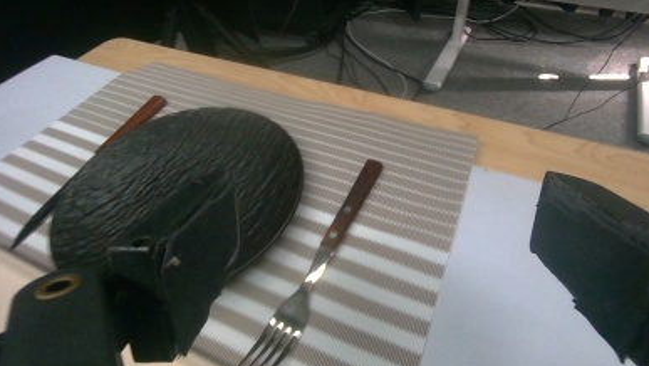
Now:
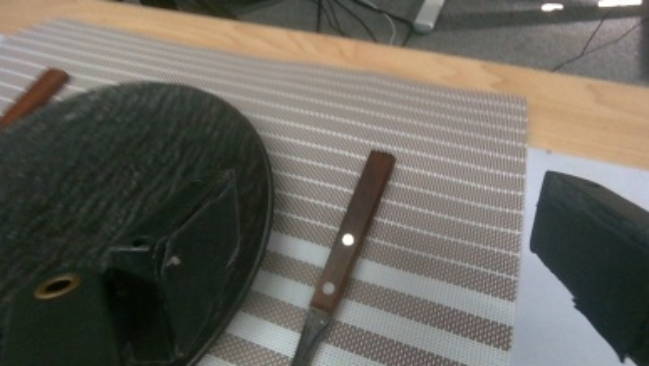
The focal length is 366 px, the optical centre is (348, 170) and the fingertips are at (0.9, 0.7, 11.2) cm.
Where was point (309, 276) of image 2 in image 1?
[320, 229]
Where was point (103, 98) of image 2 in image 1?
[194, 115]
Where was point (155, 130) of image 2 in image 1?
[227, 138]
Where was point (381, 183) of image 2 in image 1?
[373, 179]
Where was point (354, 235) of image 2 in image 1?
[352, 207]
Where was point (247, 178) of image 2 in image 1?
[286, 168]
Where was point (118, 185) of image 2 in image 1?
[200, 171]
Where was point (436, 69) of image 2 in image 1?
[420, 114]
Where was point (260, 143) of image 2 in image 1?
[297, 149]
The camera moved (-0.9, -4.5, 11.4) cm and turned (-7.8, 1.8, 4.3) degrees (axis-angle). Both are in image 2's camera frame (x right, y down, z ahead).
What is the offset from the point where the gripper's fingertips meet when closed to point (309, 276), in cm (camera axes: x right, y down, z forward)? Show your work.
Match in image 1: (320, 229)
Lens distortion: small
Without the rotation = (320, 229) rotated by (7.8, -1.8, -4.3) degrees = (311, 181)
Shift in y = 181 - 276 = -95 px
Pixels from centre = 181 - 170 = 11 px
Depth = (focal length * move down - pixels from centre * move ahead) / shift = (366 * (-4.5) - 11 * 11.4) / (-95) = (-1647 - 125.4) / (-95) = -1772.4 / (-95) = 18.7 cm
Right of the camera = (x - centre x) * depth / focal length = (309 - 348) * 18.7 / 366 = -2.0 cm
Down from the camera = (y - centre y) * depth / focal length = (276 - 170) * 18.7 / 366 = 5.4 cm
From the fingertips = (right, down, depth) - fingertips = (-2.0, 5.4, 18.7) - (0.9, 0.7, 11.2) = (-2.9, 4.7, 7.5) cm
Between the fingers? no
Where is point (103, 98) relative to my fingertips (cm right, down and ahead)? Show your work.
Match in image 1: (194, 115)
Lens distortion: small
Without the rotation = (194, 115) rotated by (7.8, -1.8, -4.3) degrees = (170, 74)
Shift in x = 170 - 103 = 67 px
Pixels from centre = 170 - 348 = -178 px
Depth = (focal length * move right - pixels from centre * move ahead) / shift = (366 * (-0.9) - (-178) * 11.4) / 67 = (-329.4 - (-2029.2)) / 67 = 1699.8 / 67 = 25.4 cm
Right of the camera: about -17.2 cm
Down from the camera: about -5.1 cm
From the fingertips = (right, down, depth) - fingertips = (-17.2, -5.1, 25.4) - (0.9, 0.7, 11.2) = (-18.1, -5.8, 14.2) cm
Between the fingers? no
